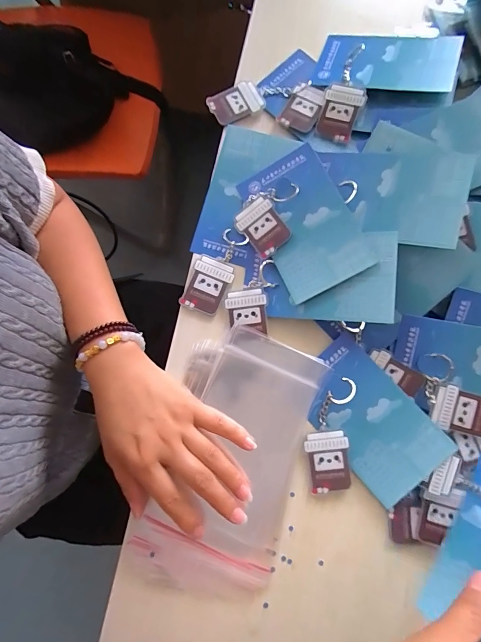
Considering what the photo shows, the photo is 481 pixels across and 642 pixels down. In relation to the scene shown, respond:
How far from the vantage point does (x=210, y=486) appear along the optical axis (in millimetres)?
285

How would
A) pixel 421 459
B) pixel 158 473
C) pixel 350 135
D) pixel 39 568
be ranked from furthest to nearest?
pixel 39 568 → pixel 350 135 → pixel 421 459 → pixel 158 473

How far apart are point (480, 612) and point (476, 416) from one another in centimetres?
14.1

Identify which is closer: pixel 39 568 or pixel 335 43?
pixel 335 43

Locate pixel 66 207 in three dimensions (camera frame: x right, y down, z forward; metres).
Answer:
(-0.172, -0.112, 0.364)

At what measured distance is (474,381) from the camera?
12.50 inches

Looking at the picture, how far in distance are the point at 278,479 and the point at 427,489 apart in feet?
0.409

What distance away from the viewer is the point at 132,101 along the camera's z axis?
2.497 ft

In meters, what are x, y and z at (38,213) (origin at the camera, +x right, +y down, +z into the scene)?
(-0.181, -0.096, 0.332)

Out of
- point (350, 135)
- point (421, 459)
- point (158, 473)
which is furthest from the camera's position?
point (350, 135)

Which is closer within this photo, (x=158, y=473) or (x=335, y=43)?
(x=158, y=473)

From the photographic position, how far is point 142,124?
80.1 centimetres

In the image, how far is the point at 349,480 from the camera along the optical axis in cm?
32.0

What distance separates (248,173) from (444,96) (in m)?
0.195

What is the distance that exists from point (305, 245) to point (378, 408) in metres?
0.160

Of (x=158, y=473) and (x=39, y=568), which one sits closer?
(x=158, y=473)

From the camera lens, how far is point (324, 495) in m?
0.322

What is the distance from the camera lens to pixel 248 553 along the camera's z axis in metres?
0.311

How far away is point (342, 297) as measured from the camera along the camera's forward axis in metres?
0.325

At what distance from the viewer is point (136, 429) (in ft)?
0.945

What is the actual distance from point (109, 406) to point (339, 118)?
347 millimetres

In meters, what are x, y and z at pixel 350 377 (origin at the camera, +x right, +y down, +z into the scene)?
(0.100, 0.051, 0.334)

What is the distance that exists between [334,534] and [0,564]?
15.61 inches
